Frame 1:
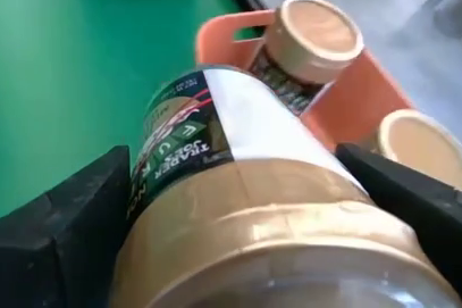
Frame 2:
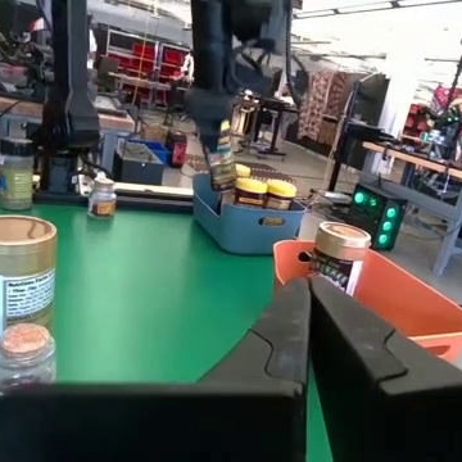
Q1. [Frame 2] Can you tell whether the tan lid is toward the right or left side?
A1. left

